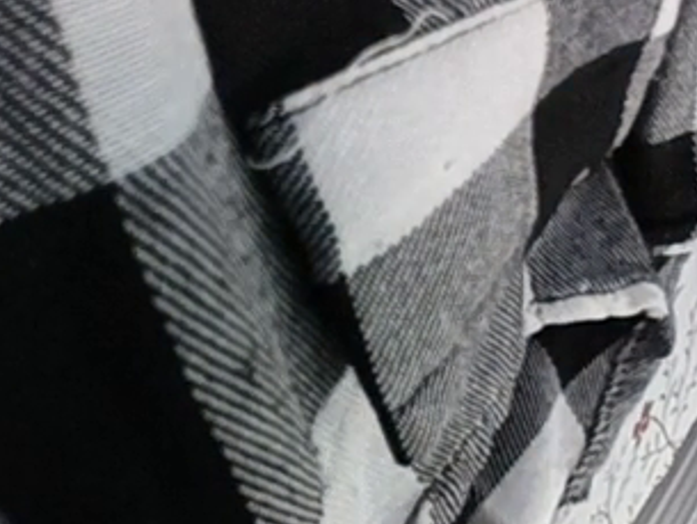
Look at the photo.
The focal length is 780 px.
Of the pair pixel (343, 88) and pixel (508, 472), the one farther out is pixel (508, 472).
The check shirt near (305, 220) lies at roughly 7 cm from the camera.
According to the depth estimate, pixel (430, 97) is 8 cm from the camera.
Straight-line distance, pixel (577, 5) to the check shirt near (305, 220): 5 cm.
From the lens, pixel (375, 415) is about 8 cm away.
